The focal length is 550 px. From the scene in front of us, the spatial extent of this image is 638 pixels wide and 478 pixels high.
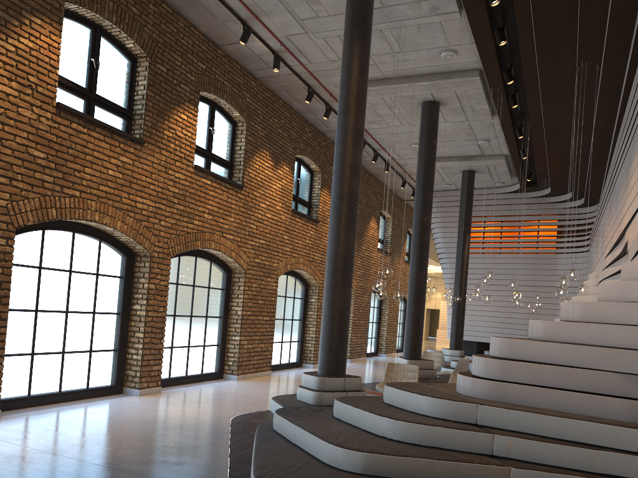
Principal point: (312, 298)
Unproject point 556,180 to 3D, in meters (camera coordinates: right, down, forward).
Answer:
(6.95, -3.36, 15.67)

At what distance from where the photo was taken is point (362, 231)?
1749 cm

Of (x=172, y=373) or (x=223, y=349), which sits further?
(x=223, y=349)

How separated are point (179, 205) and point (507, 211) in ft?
42.0

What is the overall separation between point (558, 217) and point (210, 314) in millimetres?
12294

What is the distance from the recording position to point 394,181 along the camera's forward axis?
1874cm

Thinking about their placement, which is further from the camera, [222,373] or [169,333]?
[222,373]

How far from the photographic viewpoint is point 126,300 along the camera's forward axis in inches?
338

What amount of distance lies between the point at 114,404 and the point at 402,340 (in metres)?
17.8

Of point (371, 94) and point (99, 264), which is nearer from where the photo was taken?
point (99, 264)

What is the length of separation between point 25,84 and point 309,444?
5358mm

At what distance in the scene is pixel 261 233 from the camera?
1169 cm

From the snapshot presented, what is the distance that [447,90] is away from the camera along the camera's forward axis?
35.0ft

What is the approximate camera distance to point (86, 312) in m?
7.95

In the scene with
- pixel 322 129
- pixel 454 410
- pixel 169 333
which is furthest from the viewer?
pixel 322 129

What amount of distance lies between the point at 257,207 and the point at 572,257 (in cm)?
1083

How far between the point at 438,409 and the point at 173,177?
6.26m

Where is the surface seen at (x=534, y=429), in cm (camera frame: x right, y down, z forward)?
(167, 98, 412)

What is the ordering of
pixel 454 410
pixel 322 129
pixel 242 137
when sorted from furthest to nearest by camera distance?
pixel 322 129, pixel 242 137, pixel 454 410

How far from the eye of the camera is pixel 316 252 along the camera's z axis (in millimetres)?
14387

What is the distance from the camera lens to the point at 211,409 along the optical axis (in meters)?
7.90

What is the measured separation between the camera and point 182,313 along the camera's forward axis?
1000 centimetres

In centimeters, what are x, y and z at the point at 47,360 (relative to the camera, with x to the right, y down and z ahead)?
(-358, 84, 740)
